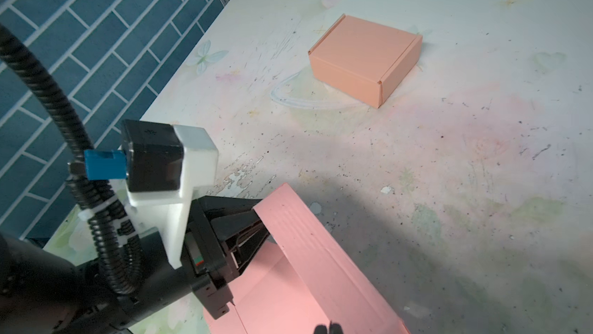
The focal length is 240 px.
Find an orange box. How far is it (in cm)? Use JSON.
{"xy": [365, 54], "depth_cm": 37.5}
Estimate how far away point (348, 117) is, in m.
0.388
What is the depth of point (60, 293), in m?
0.136
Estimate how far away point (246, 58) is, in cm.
52.9
